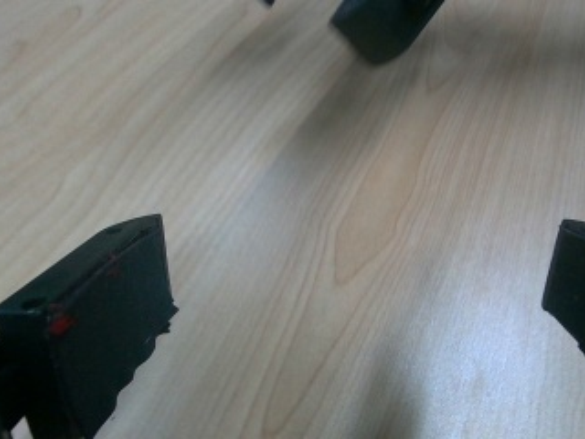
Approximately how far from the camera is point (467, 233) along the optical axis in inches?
6.52

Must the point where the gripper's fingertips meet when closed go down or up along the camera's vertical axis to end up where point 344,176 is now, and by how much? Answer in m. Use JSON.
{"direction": "up", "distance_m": 0.026}

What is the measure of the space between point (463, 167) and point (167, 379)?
15.6cm

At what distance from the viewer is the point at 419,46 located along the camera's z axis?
237 mm

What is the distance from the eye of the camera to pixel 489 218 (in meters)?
0.170

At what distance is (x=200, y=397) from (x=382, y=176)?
0.389 feet

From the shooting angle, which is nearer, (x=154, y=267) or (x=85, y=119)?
(x=154, y=267)

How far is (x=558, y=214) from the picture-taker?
0.171 metres

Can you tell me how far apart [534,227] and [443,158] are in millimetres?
52

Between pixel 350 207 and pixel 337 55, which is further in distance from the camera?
pixel 337 55

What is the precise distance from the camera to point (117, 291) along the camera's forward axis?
0.072 meters

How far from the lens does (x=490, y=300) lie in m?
0.149

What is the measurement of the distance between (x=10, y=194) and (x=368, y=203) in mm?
155

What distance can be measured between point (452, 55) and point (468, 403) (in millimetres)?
196

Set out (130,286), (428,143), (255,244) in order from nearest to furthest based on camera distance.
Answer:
(130,286) → (255,244) → (428,143)

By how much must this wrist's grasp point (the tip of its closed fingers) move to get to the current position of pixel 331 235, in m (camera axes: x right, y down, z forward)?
(-0.001, 0.000, 0.054)

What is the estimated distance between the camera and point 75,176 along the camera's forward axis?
182 mm

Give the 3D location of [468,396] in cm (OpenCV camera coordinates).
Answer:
(6.0, 6.0, 13.0)

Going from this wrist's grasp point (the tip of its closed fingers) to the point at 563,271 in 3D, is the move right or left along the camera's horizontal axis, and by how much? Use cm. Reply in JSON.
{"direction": "right", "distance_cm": 4.0}

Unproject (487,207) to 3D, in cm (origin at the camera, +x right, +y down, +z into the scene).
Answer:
(8.8, -0.5, 17.3)

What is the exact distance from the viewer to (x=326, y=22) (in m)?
0.249

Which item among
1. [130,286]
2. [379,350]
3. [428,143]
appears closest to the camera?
[130,286]

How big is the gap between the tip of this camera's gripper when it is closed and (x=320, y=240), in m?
0.053

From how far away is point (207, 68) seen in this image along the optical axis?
224 millimetres

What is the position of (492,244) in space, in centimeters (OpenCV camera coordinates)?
(8.5, 1.1, 16.3)

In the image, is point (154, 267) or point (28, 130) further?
point (28, 130)

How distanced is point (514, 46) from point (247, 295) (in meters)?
0.228
